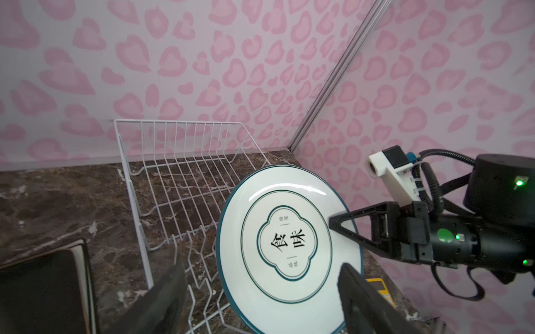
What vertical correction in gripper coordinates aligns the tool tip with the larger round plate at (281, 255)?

11.6 cm down

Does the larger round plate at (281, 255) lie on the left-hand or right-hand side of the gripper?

Right

